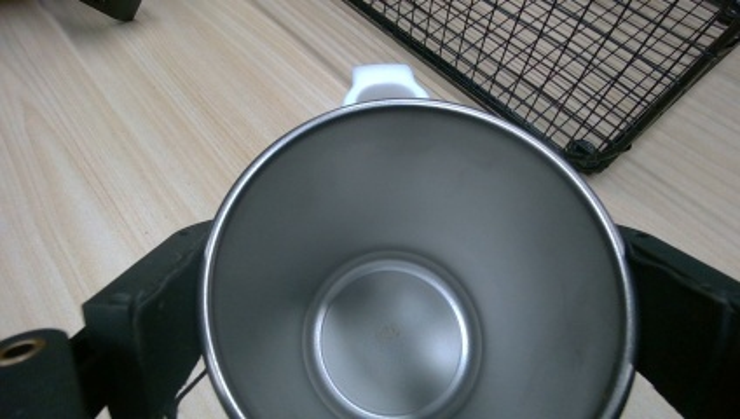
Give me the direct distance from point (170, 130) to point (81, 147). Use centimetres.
It comes to 5.0 centimetres.

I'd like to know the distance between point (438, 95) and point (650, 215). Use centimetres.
My estimate is 13.2 centimetres.

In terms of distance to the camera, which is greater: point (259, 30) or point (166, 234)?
Point (259, 30) lies farther out.

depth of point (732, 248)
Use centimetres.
Its depth is about 18.7 centimetres.

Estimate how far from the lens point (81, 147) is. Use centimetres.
I'd say 21.6 centimetres.

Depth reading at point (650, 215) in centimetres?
It's about 19.5 centimetres away.

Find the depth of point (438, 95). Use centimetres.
Its depth is about 23.2 centimetres.

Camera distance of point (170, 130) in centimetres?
Point (170, 130) sits about 22.2 centimetres away.

